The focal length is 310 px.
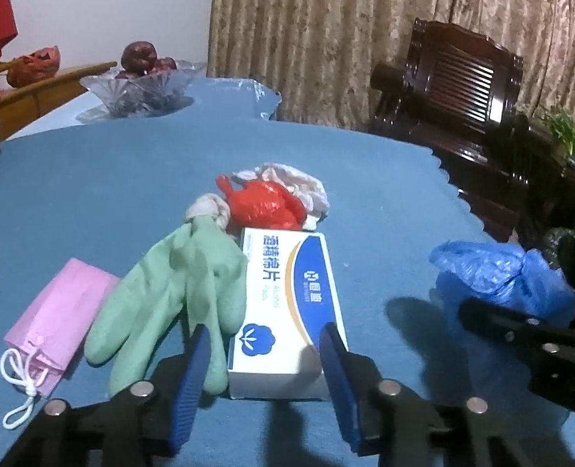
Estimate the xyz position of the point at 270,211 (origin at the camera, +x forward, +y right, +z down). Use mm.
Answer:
(212, -12, -15)

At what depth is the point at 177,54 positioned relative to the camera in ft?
6.16

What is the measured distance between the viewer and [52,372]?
0.378ft

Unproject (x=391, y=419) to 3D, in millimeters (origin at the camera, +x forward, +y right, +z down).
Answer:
(63, 27, 46)

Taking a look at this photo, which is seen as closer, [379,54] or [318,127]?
[318,127]

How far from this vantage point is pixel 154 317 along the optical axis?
149 millimetres

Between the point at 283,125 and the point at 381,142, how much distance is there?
0.15 meters

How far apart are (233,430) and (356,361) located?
0.08 meters

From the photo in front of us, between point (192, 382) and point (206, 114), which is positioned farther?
point (206, 114)

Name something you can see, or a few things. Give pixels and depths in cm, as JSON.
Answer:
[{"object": "white-and-blue box", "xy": [290, 306], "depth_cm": 15.0}]

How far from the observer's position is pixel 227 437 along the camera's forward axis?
0.389 ft

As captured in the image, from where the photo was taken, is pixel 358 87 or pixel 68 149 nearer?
pixel 68 149

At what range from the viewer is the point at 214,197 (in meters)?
0.22

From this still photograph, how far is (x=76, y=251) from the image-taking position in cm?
20.2

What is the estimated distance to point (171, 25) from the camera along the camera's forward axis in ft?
5.54

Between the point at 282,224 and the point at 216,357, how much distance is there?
0.11 m

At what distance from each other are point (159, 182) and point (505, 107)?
1824 mm

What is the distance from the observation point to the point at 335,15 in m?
1.67
